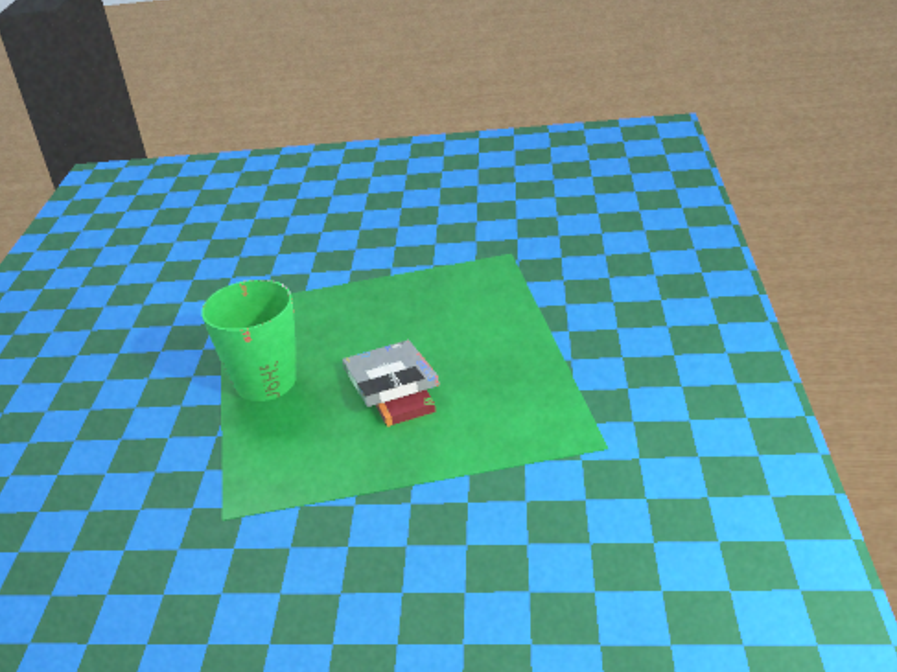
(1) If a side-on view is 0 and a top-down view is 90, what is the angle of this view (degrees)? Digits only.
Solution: 35
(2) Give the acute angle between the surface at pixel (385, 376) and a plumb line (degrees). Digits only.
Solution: 80
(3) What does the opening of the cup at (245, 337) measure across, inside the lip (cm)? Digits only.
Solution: 8
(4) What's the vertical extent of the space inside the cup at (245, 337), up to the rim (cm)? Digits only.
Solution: 9
